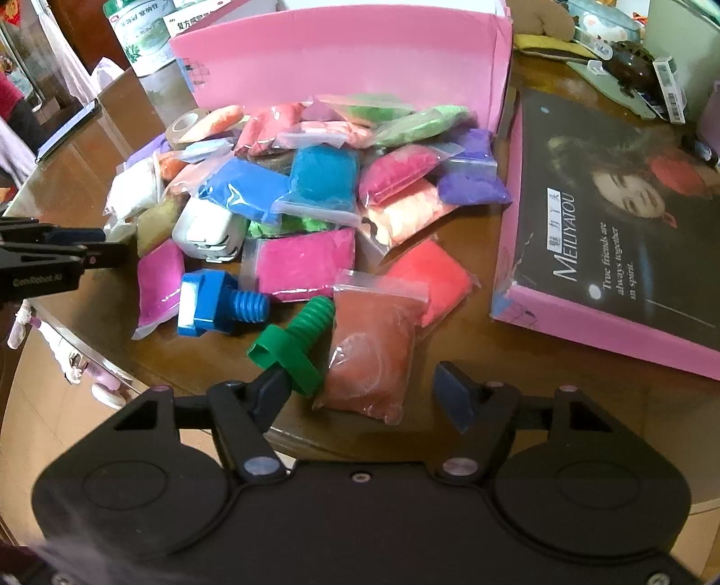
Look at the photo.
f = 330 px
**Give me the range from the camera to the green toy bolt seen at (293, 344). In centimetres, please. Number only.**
13.9

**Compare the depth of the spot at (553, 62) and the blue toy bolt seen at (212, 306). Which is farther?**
spot at (553, 62)

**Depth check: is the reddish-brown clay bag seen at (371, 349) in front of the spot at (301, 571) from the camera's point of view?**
no

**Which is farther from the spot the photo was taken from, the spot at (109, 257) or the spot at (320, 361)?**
spot at (109, 257)

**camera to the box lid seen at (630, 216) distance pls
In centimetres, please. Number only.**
15.2

